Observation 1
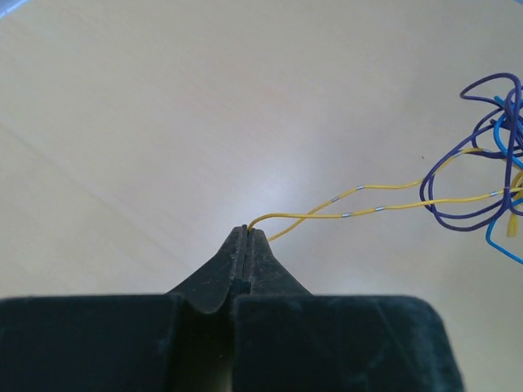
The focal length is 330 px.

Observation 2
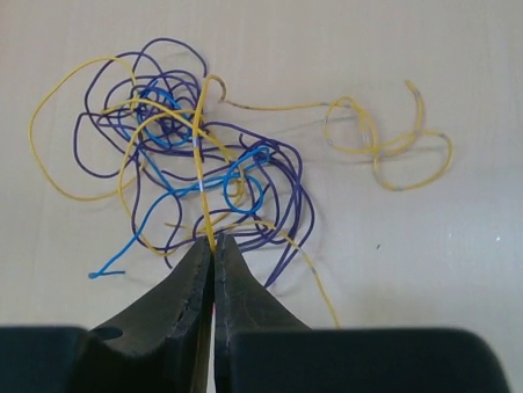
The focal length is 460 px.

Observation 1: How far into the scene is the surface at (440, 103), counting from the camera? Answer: 402 mm or so.
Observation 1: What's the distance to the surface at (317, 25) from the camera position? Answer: 418 mm, roughly.
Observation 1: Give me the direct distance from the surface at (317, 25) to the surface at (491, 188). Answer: Best guess: 283 mm.
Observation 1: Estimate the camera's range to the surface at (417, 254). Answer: Around 326 mm.
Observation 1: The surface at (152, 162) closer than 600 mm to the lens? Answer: yes
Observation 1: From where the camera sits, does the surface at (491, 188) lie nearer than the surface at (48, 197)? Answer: no
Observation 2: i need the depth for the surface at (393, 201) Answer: Estimated at 260 mm.
